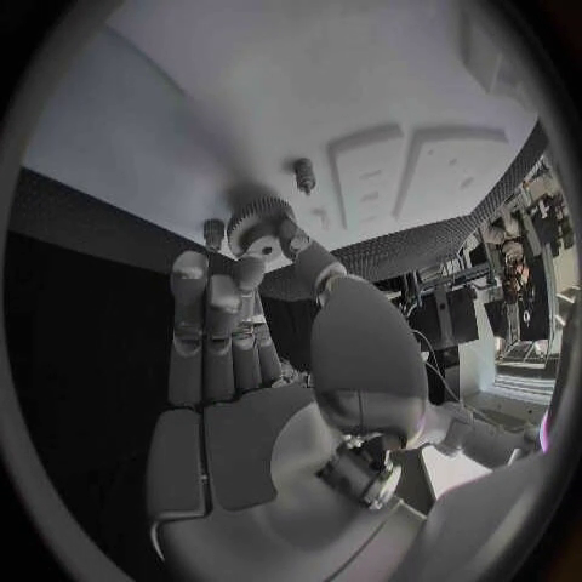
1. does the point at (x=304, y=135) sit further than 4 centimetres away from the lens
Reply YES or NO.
YES
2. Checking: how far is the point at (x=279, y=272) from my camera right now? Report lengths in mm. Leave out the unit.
326
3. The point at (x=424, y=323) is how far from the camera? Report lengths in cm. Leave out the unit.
95.8
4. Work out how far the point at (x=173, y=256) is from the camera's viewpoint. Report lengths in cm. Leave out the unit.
19.3
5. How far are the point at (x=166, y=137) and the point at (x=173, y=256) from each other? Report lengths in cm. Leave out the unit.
16.2
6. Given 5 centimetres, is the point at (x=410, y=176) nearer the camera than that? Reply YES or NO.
NO
